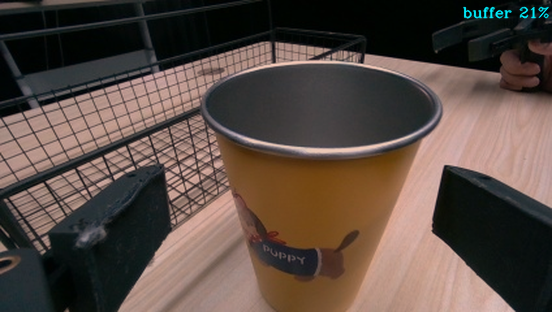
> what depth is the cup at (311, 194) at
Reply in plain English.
8.4 cm or so.
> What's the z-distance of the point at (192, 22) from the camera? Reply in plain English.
It's roughly 247.2 cm from the lens.
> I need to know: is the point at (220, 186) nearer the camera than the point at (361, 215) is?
no
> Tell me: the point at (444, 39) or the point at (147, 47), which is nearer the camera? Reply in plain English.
I'd say the point at (444, 39).
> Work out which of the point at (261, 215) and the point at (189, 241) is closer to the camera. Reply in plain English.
Should be the point at (261, 215).
